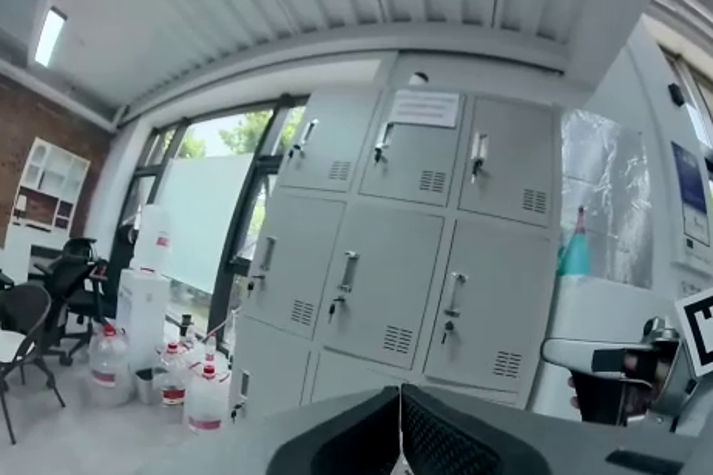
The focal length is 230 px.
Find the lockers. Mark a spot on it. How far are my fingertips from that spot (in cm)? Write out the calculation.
Where the fingertips would meet: pixel (407, 380), depth ≈ 11.0 cm
Lockers: pixel (400, 264), depth ≈ 61.5 cm
Forward = object depth − fingertip depth = 61.5 − 11.0 = 50.5 cm
Right of the fingertips ≈ 1.5 cm
Down from the fingertips ≈ -7.5 cm
Distance = √(forward² + right² + down²) = √(50.5² + 1.5² + (-7.5)²) = 51.1 cm
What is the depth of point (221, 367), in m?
1.194
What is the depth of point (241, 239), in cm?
160.4
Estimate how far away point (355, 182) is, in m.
0.669
